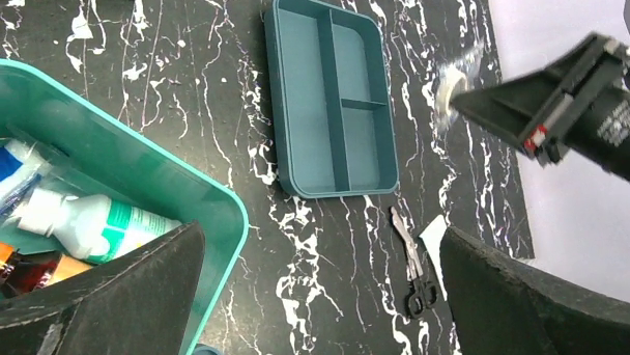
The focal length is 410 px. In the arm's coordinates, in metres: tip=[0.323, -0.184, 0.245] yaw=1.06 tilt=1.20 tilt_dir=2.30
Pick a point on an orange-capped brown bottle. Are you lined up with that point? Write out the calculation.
Orange-capped brown bottle: pixel (24, 273)
Where the gripper would land if lowered vertically: (138, 252)
Gap right in the image: about -0.075 m
Gap up in the image: about -0.016 m
Image right, in the arm's axes = (cos(yaw), sin(yaw)) = (cos(1.06), sin(1.06)) = (0.489, 0.872)
Image up, in the arm's axes = (-sin(yaw), cos(yaw)) = (-0.872, 0.489)
Move = gap right * image right + gap up * image up = -0.075 * (0.489, 0.872) + (-0.016) * (-0.872, 0.489) = (-0.023, -0.073) m
Target = tip + move = (0.323, -0.184) + (-0.023, -0.073) = (0.300, -0.257) m
Length of the move = sqrt((-0.023)^2 + (-0.073)^2) = 0.077 m
Lined up (within 0.02 m)? 0.077 >= 0.02, so no
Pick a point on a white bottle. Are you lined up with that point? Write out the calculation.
White bottle: pixel (97, 227)
Where the gripper would land if lowered vertically: (138, 252)
Gap right in the image: about -0.040 m
Gap up in the image: about 0.013 m
Image right, in the arm's axes = (cos(yaw), sin(yaw)) = (cos(1.06), sin(1.06)) = (0.489, 0.872)
Image up, in the arm's axes = (-sin(yaw), cos(yaw)) = (-0.872, 0.489)
Move = gap right * image right + gap up * image up = -0.040 * (0.489, 0.872) + 0.013 * (-0.872, 0.489) = (-0.031, -0.029) m
Target = tip + move = (0.323, -0.184) + (-0.031, -0.029) = (0.292, -0.213) m
Length of the move = sqrt((-0.031)^2 + (-0.029)^2) = 0.042 m
Lined up (within 0.02 m)? 0.042 >= 0.02, so no
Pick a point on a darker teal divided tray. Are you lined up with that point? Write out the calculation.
Darker teal divided tray: pixel (327, 77)
Where the gripper would land if lowered vertically: (138, 252)
Gap right in the image: about 0.179 m
Gap up in the image: about 0.201 m
Image right, in the arm's axes = (cos(yaw), sin(yaw)) = (cos(1.06), sin(1.06)) = (0.489, 0.872)
Image up, in the arm's axes = (-sin(yaw), cos(yaw)) = (-0.872, 0.489)
Move = gap right * image right + gap up * image up = 0.179 * (0.489, 0.872) + 0.201 * (-0.872, 0.489) = (-0.088, 0.254) m
Target = tip + move = (0.323, -0.184) + (-0.088, 0.254) = (0.235, 0.070) m
Length of the move = sqrt((-0.088)^2 + 0.254^2) = 0.269 m
Lined up (within 0.02 m)? 0.269 >= 0.02, so no
